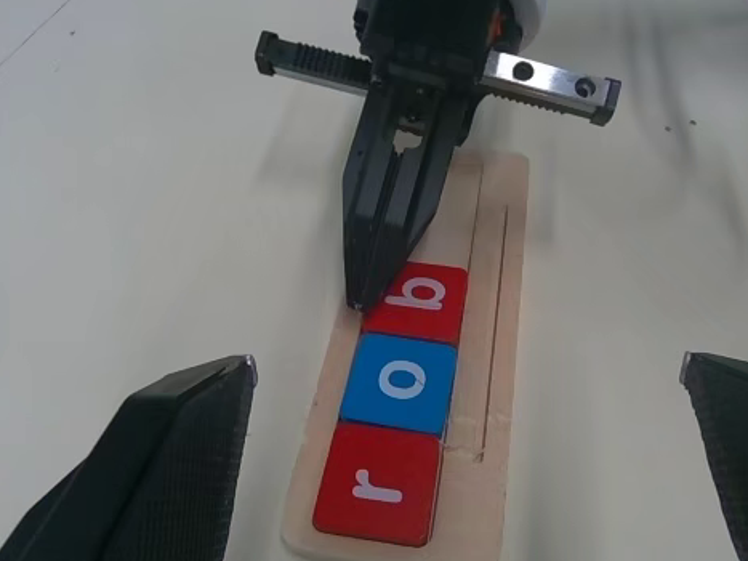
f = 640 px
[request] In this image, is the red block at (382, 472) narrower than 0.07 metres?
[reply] yes
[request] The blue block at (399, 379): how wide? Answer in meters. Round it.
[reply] 0.03 metres
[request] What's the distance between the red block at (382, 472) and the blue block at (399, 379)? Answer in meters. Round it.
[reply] 0.03 metres
